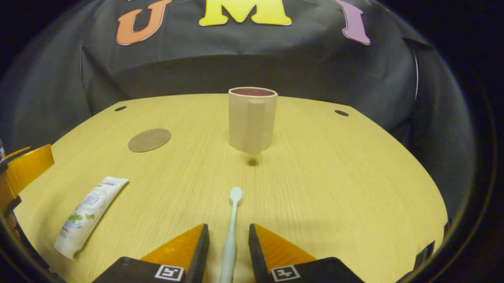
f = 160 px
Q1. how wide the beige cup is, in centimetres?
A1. My estimate is 6.9 centimetres.

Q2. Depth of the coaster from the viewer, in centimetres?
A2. 31.0 centimetres or so.

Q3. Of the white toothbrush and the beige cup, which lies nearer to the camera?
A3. The white toothbrush.

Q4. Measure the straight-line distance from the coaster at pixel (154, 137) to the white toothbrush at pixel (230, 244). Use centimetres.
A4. Just about 27.6 centimetres.

